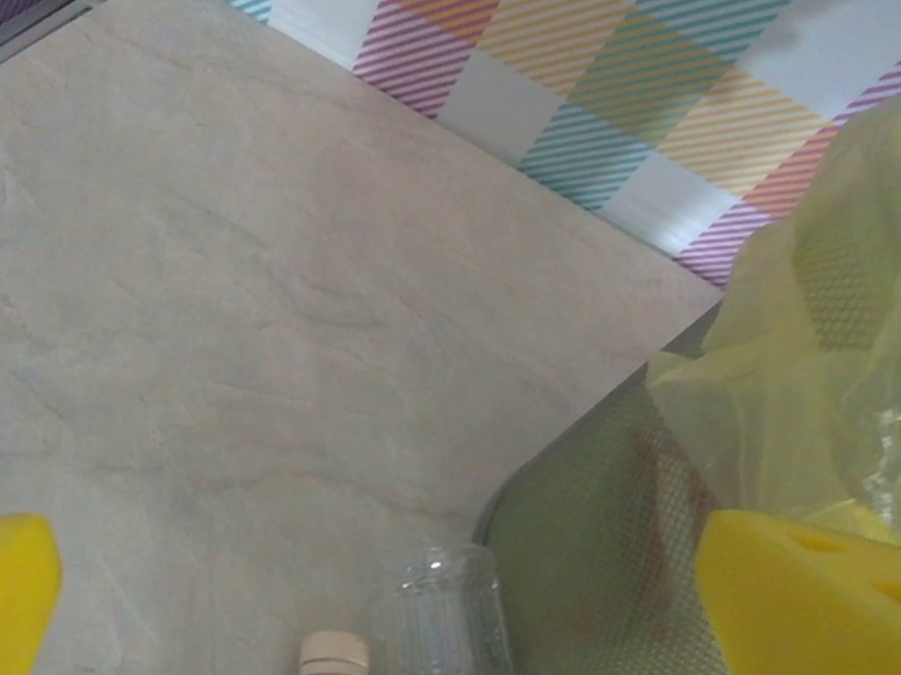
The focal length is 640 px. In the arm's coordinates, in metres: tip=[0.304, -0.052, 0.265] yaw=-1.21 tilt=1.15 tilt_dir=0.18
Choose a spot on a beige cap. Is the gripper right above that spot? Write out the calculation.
Beige cap: at (334, 657)
Spot straight below the gripper: below the image
Error right in the image ~ 0.070 m
Error up in the image ~ 0.021 m
Image right, in the arm's axes = (cos(yaw), sin(yaw)) = (cos(-1.21), sin(-1.21)) = (0.353, -0.936)
Image up, in the arm's axes = (-sin(yaw), cos(yaw)) = (0.936, 0.353)
Move = error right * image right + error up * image up = 0.070 * (0.353, -0.936) + 0.021 * (0.936, 0.353) = (0.044, -0.058) m
Goal = tip + move = (0.304, -0.052) + (0.044, -0.058) = (0.348, -0.110) m
Length of the move = sqrt(0.044**2 + (-0.058)**2) = 0.073 m
Lined up (within 0.02 m)? 0.073 >= 0.02, so no
